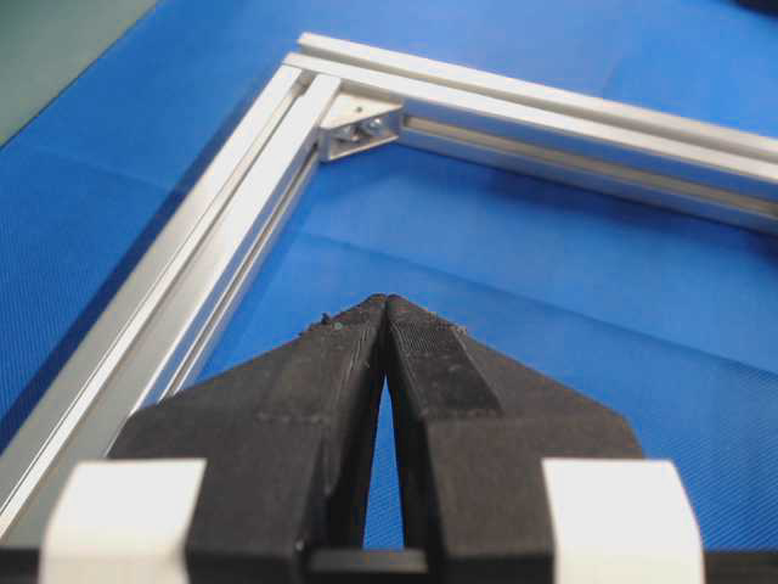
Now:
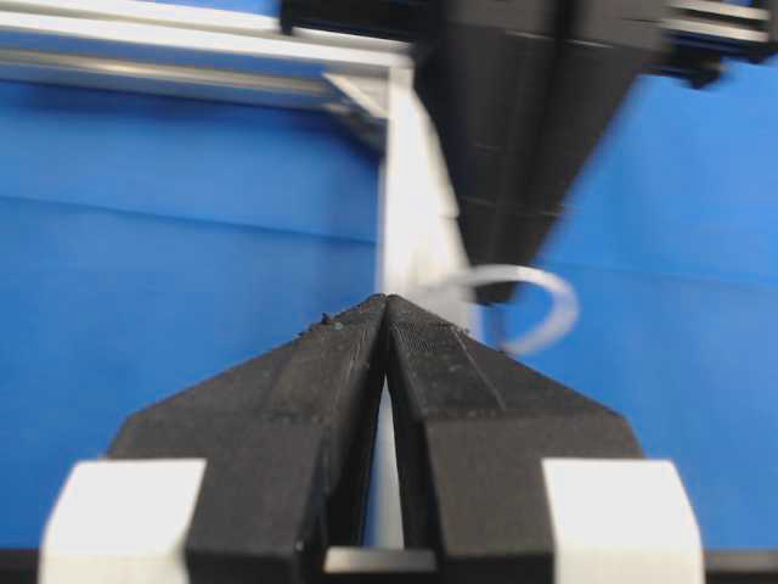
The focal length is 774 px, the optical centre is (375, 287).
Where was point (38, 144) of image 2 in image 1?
[509, 234]
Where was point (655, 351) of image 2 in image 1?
out of view
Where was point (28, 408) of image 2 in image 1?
hidden
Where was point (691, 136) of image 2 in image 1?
out of view
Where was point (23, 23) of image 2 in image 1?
[511, 113]
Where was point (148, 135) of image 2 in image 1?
[616, 241]
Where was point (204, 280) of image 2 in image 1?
[693, 416]
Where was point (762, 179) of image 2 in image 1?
out of view
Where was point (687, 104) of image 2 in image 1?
out of view
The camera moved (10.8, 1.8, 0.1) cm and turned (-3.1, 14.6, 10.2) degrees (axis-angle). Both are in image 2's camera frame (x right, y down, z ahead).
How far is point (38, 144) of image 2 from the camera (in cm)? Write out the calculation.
Same point in image 1: (509, 234)
Lens distortion: small
Without the rotation = (509, 234) rotated by (3.1, -14.6, -10.2) degrees = (296, 187)
Parallax in x = 296 - 38 = 258 px
Pixels from centre = 296 - 375 = -79 px
Depth = (focal length × move right - pixels from centre × move ahead) / parallax = (774 × 10.8 - (-79) × 0.1) / 258 = (8359.2 - (-7.9)) / 258 = 8367.1 / 258 = 32.4 cm
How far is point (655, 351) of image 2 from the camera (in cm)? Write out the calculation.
Same point in image 1: out of view, so can't triangulate
Estimated depth ≈ 29.7 cm
